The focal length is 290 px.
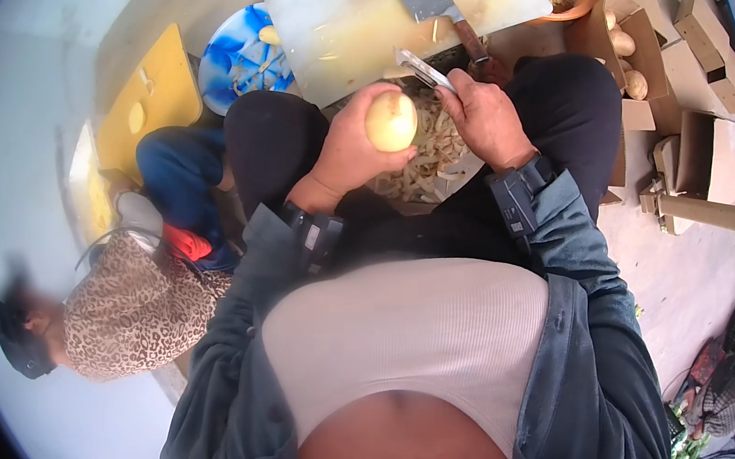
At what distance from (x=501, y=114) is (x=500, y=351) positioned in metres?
0.23

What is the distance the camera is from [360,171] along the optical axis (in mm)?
300

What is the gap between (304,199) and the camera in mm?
310

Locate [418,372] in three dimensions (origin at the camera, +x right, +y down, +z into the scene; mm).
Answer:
(30, 91, 162)

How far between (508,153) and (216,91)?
0.85 meters

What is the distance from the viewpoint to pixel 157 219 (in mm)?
441

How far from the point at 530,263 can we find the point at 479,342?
0.17 m

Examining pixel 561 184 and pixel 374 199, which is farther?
pixel 374 199

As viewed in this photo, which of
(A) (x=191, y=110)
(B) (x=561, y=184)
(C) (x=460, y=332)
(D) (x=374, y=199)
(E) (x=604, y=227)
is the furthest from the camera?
(E) (x=604, y=227)

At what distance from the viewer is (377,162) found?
29.9cm

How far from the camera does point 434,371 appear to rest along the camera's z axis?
0.16 meters

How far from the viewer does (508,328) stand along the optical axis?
0.17m

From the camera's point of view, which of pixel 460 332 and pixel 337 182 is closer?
pixel 460 332

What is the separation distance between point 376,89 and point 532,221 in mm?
214

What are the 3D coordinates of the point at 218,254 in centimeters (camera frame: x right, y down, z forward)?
(-36.2, 6.6, 62.7)

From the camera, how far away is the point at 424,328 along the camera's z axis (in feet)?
0.59

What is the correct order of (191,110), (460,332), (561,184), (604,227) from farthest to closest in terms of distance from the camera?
(604,227) > (191,110) > (561,184) > (460,332)

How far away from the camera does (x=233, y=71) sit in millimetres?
795

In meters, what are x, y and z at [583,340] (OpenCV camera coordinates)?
(0.156, 0.087, 0.154)

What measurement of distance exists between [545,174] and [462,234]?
112mm

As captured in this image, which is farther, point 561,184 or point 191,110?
point 191,110

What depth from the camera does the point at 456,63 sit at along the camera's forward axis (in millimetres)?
605

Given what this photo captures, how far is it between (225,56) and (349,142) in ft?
2.65
